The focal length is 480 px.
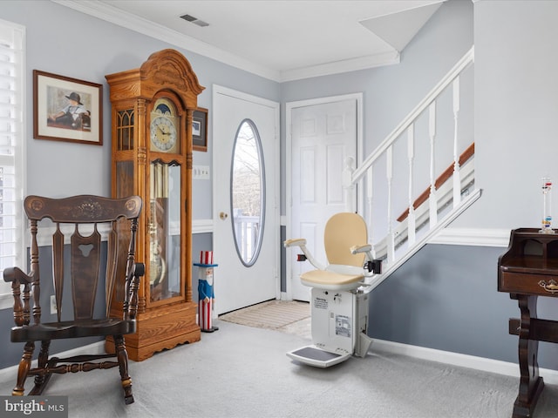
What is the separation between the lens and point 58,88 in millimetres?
3162

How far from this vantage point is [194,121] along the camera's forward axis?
424 cm

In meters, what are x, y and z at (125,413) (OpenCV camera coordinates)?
(-0.80, 1.06, 2.48)

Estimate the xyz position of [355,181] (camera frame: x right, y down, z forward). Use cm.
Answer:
(57, -20, 355)

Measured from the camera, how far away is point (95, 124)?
3385 millimetres

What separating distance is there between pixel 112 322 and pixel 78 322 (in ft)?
0.67

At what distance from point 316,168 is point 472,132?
1.61 meters

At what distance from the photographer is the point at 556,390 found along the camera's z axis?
108 inches

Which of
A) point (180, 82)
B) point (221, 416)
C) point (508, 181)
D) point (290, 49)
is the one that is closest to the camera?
point (221, 416)

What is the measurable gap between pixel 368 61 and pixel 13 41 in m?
3.11

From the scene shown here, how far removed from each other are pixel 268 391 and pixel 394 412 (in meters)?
0.72

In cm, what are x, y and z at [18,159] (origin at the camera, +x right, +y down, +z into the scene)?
(-161, -31, 295)

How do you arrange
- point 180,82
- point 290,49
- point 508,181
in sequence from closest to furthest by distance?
point 508,181 → point 180,82 → point 290,49

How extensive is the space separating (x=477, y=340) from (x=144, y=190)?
8.01ft

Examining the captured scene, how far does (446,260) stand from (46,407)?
2.52 metres

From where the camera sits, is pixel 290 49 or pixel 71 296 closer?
pixel 71 296

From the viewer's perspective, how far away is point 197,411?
2.51 metres

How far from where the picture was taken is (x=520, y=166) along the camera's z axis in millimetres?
2926

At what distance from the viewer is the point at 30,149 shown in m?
3.03

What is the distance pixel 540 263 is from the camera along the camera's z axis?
248cm

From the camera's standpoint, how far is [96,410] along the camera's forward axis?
251 cm

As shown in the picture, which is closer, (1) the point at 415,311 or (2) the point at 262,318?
(1) the point at 415,311

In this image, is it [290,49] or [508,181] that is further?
[290,49]
